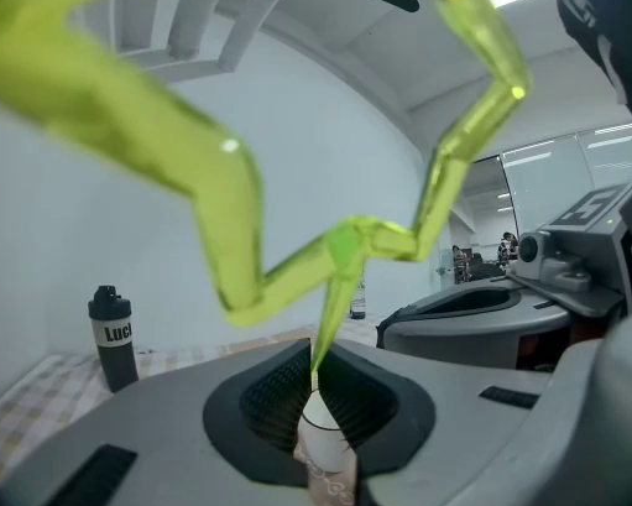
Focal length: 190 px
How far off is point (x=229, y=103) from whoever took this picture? 60.2 cm.
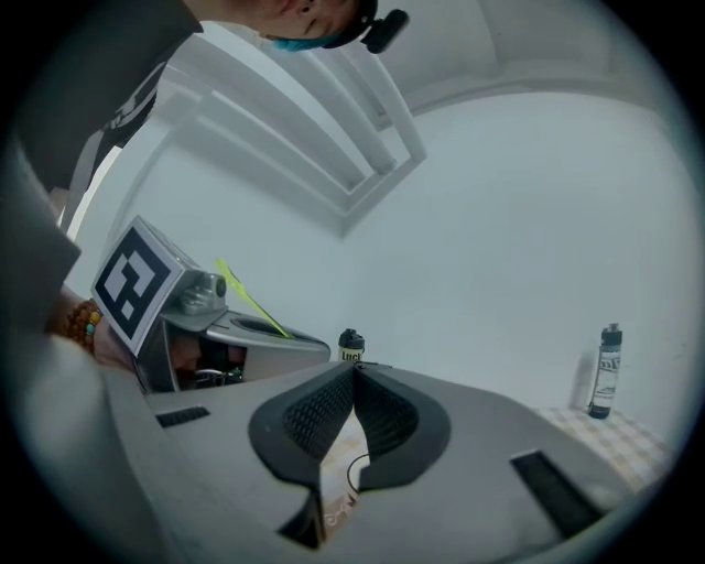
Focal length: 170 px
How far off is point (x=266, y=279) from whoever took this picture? 65.0 cm.
